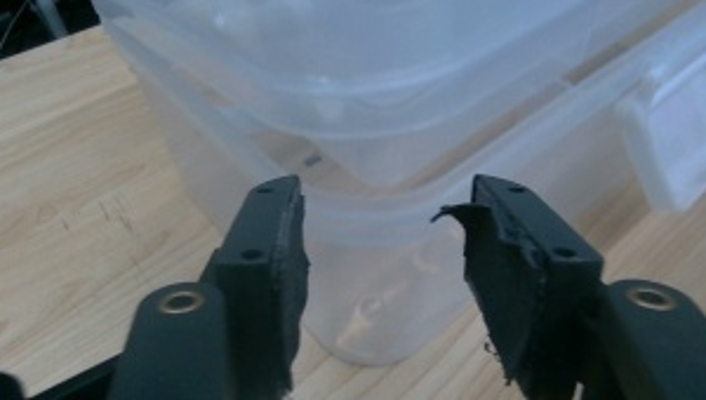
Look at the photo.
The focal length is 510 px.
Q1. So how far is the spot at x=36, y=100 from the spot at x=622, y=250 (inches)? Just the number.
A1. 14.9

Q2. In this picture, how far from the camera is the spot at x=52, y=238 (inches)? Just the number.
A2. 10.5

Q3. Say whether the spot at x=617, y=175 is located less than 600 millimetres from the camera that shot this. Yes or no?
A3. yes

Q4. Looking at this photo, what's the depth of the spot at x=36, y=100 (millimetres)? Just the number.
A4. 355

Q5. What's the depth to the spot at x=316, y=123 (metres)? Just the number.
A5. 0.159

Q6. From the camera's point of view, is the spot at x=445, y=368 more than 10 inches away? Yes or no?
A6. no

